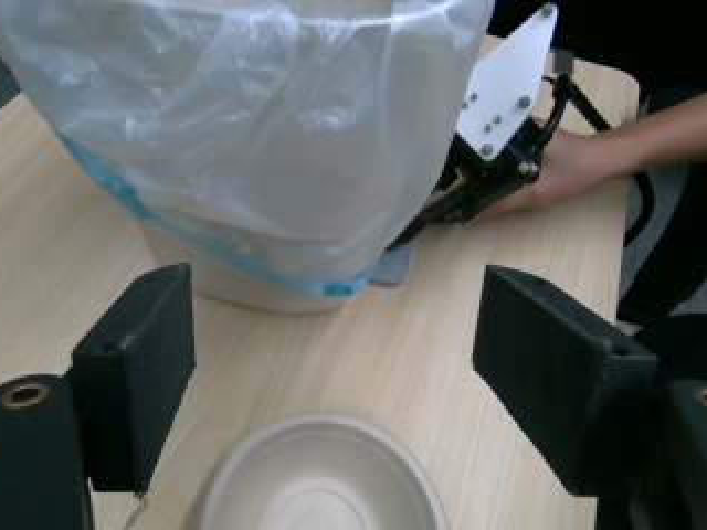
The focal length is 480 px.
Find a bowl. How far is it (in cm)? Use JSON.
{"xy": [323, 478], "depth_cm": 30.6}
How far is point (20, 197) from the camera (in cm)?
42.6
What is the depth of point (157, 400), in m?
0.081
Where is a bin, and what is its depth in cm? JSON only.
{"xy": [268, 144], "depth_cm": 18.5}
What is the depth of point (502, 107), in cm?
28.2
